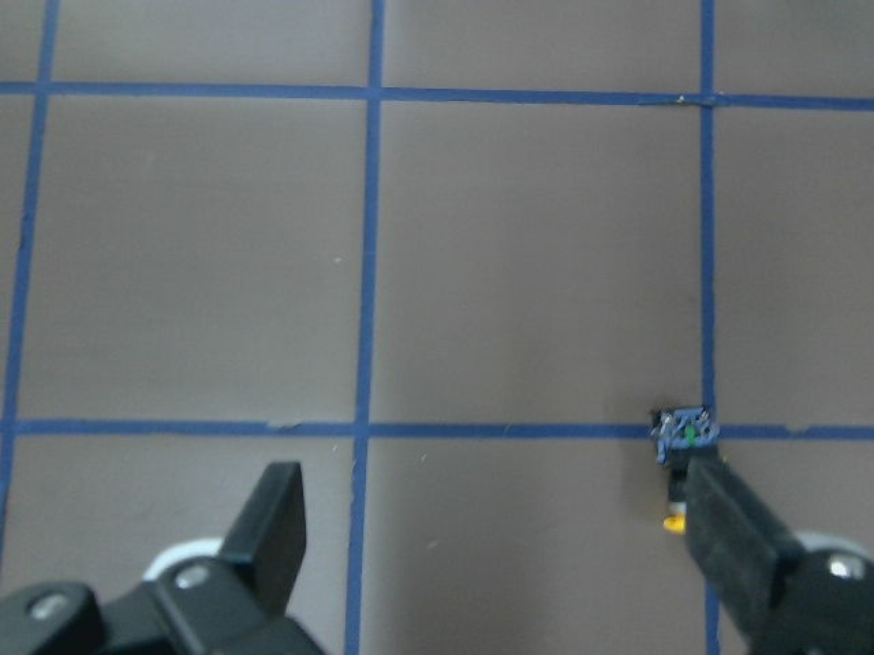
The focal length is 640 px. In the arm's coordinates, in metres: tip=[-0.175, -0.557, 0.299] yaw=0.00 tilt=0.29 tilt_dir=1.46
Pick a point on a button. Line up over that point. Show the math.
Button: at (680, 440)
Going straight down, the gripper lands at: (462, 413)
Gap right in the picture ≈ 0.144 m
Gap up in the picture ≈ -0.018 m
Picture right, in the arm's axes = (cos(yaw), sin(yaw)) = (cos(0.00), sin(0.00)) = (1.000, 0.000)
Picture up, in the arm's axes = (-sin(yaw), cos(yaw)) = (0.000, 1.000)
Move = gap right * picture right + gap up * picture up = 0.144 * (1.000, 0.000) + (-0.018) * (0.000, 1.000) = (0.144, -0.018) m
Target = tip + move = (-0.175, -0.557) + (0.144, -0.018) = (-0.031, -0.575) m
Distance to move = sqrt(0.144^2 + (-0.018)^2) = 0.145 m
Lined up before moving (within 0.02 m)? 0.145 >= 0.02, so no
